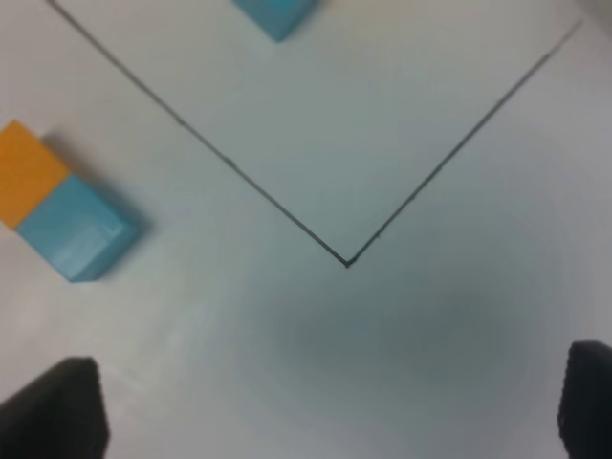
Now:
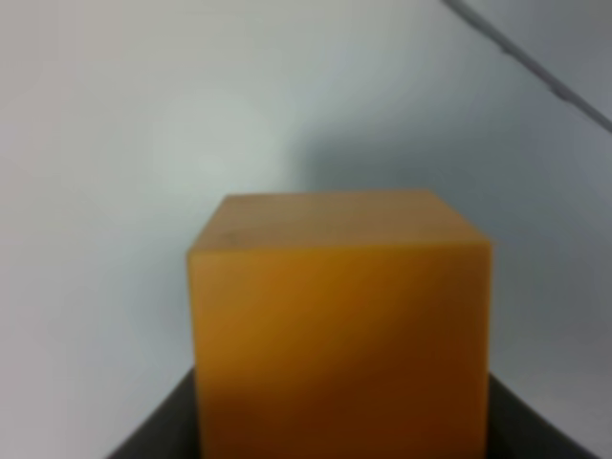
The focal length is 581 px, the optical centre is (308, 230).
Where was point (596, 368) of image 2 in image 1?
[192, 243]
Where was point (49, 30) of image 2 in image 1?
out of view
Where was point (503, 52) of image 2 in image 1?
[146, 94]
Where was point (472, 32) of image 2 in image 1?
[133, 85]
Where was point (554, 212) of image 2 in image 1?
[170, 165]
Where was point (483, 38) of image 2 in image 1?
[138, 88]
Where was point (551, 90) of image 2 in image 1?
[166, 111]
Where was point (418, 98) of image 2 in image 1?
[110, 110]
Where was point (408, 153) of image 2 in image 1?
[105, 134]
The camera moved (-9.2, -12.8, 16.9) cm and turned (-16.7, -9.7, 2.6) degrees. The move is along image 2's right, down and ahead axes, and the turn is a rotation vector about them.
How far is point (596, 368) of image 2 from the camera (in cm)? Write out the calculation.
In image 1: (192, 243)
Lens distortion: small
Corrected for the turn = (192, 243) rotated by (16.7, 9.7, -2.6) degrees = (287, 74)
Disparity in x = 287 - 596 = -309 px
Pixels from centre = 287 - 308 = -21 px
Depth = (focal length × move right - pixels from centre × move ahead) / disparity = (581 × (-9.2) - (-21) × 16.9) / (-309) = (-5345.2 - (-354.9)) / (-309) = -4990.3 / (-309) = 16.1 cm
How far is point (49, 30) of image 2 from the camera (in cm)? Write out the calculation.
In image 1: out of view, so can't triangulate
Depth ≈ 15.3 cm
